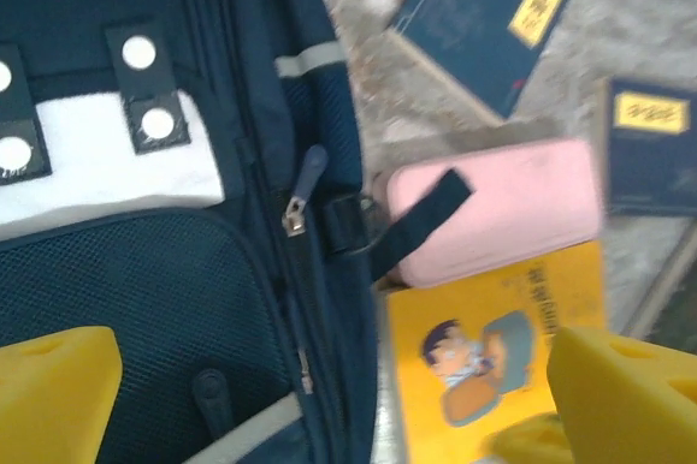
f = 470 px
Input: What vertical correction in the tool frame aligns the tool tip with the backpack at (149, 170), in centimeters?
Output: 2.4 centimeters down.
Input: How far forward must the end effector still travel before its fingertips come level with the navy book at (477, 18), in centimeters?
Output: 34.4 centimeters.
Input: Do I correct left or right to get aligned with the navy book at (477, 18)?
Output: Right.
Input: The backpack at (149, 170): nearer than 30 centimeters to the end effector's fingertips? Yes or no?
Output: Yes.
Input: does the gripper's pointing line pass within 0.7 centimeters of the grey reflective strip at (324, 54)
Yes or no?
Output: No.
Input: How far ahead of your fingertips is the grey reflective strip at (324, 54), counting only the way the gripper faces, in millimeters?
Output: 193 millimeters.
